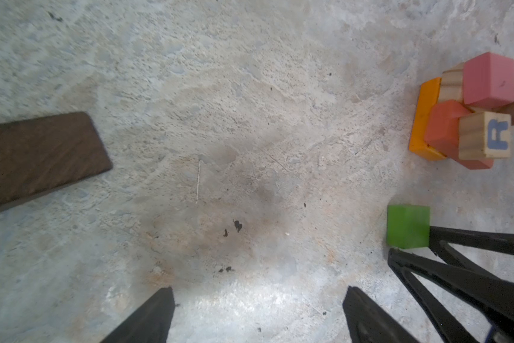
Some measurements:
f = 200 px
how much sideways and how much vertical for the gripper to target the red-orange wooden block at pixel (x=442, y=128)
A) 14 cm right / 5 cm up
B) 14 cm left / 5 cm down
C) 14 cm right / 5 cm down
D) 14 cm left / 5 cm up
=> A
Does the dark brown flat wooden plank at pixel (x=38, y=156) sit on the left-hand side of the gripper in this picture?
A) Yes
B) No
=> A
Tell me how to nudge the arm so it's aiming right at the flat orange wooden slab at pixel (x=423, y=121).
A) 14 cm right / 5 cm down
B) 14 cm right / 5 cm up
C) 14 cm left / 5 cm up
D) 14 cm left / 5 cm down
=> B
Before approaching the wood block tower at pixel (x=467, y=115), how far must I move horizontally and vertically to be lined up?
A) 15 cm left / 6 cm up
B) 15 cm right / 6 cm up
C) 15 cm left / 6 cm down
D) 15 cm right / 6 cm down
=> B
I want to touch the pink wooden cube at pixel (x=488, y=81). How should I move, in my own frame?
A) 16 cm left / 8 cm down / 9 cm forward
B) 16 cm right / 8 cm up / 9 cm forward
C) 16 cm right / 8 cm down / 9 cm forward
D) 16 cm left / 8 cm up / 9 cm forward
=> B
